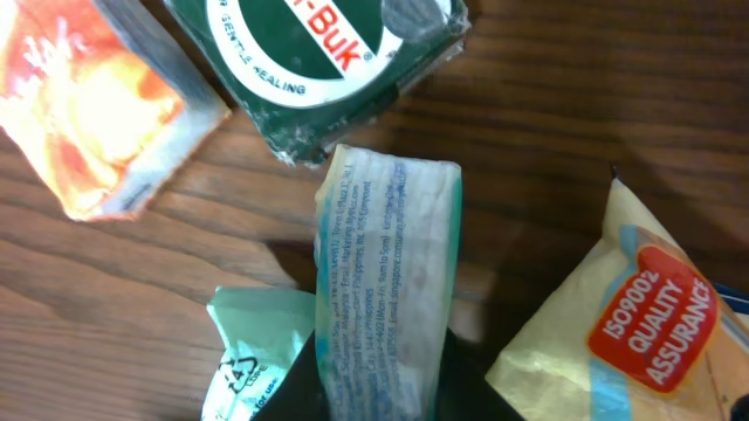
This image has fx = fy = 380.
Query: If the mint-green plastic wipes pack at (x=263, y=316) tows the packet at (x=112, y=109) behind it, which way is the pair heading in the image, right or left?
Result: Right.
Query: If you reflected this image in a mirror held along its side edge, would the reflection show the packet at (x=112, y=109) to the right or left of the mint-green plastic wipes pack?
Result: Right.
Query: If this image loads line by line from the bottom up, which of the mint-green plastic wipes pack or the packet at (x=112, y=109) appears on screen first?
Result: The mint-green plastic wipes pack.
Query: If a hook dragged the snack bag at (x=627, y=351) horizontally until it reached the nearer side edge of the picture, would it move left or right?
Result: Right.
